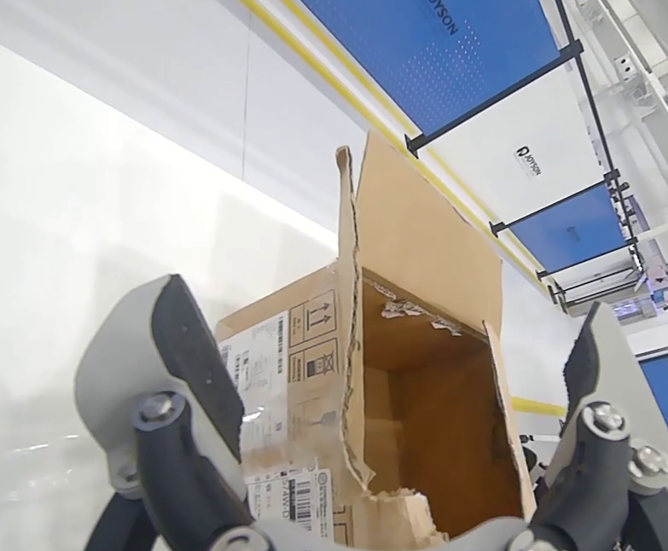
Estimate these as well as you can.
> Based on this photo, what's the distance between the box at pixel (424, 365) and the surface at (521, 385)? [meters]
2.827
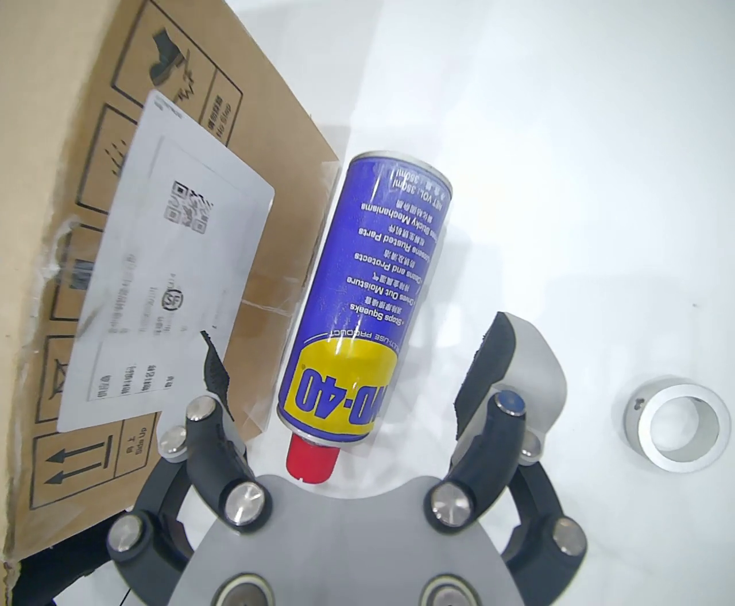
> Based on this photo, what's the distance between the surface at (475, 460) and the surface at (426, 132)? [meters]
0.227
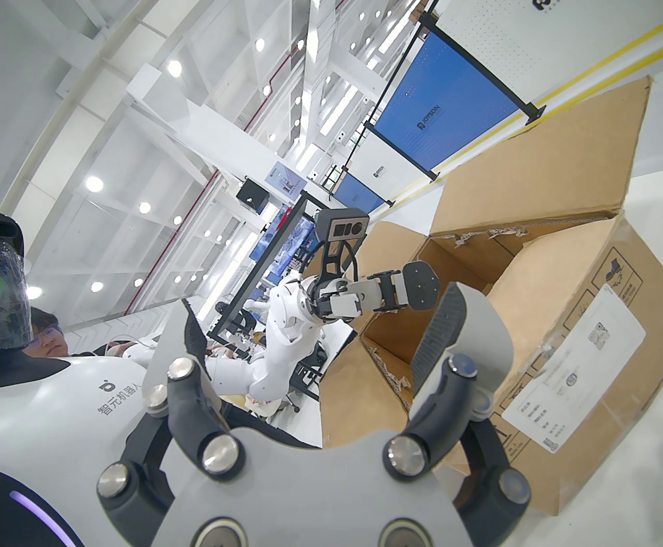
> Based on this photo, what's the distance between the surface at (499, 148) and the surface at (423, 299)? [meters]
0.250
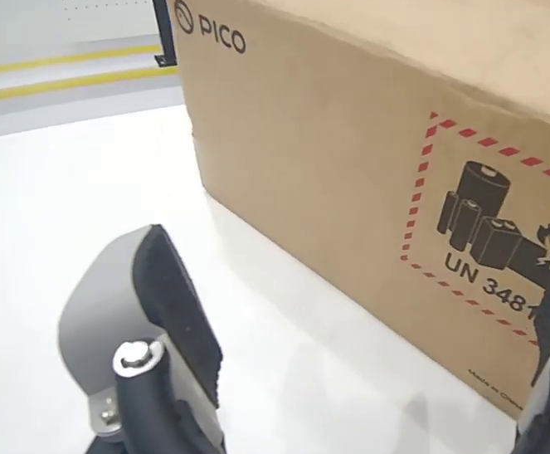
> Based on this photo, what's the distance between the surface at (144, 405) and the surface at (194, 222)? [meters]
0.251
